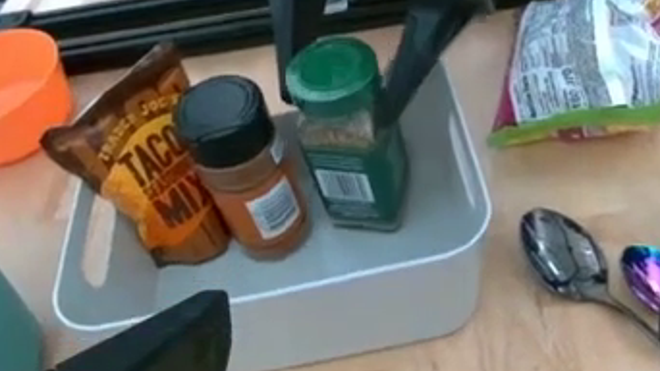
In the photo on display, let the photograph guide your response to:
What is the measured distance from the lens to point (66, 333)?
36.6 centimetres

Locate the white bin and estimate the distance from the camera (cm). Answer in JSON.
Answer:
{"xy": [342, 317], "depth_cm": 28.3}

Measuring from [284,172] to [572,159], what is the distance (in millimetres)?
173

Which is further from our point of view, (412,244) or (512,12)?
(512,12)

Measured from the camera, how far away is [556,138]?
375 mm

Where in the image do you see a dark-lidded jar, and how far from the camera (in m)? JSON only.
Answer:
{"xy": [246, 163], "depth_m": 0.301}

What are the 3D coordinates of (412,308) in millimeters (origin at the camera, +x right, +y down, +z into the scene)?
(38, 56, 285)

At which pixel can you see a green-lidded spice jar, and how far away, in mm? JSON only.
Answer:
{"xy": [342, 134], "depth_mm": 299}

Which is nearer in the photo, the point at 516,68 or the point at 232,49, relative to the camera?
the point at 516,68

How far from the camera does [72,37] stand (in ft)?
1.85

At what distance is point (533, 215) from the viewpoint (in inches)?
12.74

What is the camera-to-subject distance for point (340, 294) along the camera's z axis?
10.58 inches

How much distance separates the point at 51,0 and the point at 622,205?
54.9 centimetres

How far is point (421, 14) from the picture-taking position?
28.4cm

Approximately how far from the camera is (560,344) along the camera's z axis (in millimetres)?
294

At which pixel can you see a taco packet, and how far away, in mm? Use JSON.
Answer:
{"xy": [149, 155], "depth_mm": 317}

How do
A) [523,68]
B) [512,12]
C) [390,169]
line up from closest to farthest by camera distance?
1. [390,169]
2. [523,68]
3. [512,12]

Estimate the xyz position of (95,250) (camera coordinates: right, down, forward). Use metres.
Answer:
(-0.124, 0.035, 0.345)

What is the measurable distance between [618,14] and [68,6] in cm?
46.2

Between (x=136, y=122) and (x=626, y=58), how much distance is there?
0.27 metres

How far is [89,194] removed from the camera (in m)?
0.33
